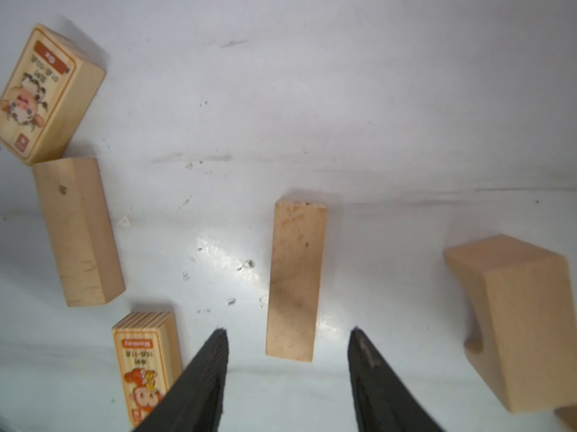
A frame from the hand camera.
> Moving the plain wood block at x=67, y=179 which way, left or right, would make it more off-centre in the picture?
left
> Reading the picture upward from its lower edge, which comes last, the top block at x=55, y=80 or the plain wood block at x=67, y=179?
the top block
